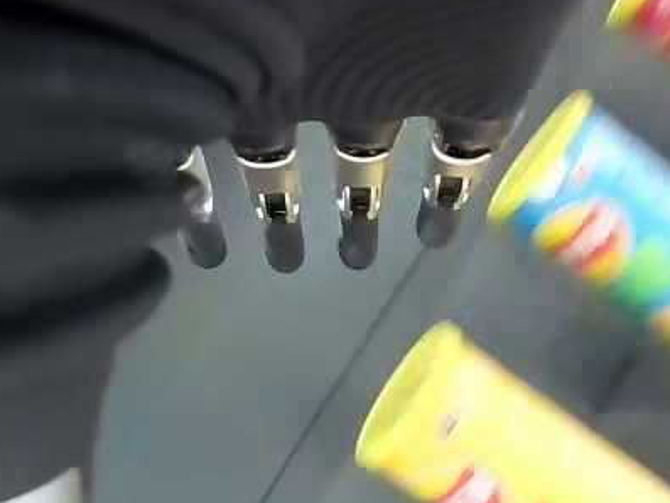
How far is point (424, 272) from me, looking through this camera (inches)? Its depth is about 16.7 in.
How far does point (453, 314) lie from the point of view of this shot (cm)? Somewhere near 42.0 cm.
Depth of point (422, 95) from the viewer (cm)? Maybe 8.9 cm.
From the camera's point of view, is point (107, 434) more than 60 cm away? No
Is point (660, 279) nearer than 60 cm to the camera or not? Yes
